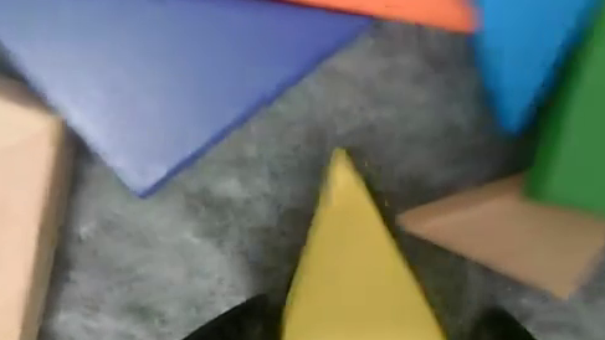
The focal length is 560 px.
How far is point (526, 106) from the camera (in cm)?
8.8
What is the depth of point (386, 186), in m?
0.10
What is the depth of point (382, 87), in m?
0.10
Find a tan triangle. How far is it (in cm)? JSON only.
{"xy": [547, 247], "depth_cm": 9.9}
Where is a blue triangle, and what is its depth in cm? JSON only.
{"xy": [152, 67], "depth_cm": 8.8}
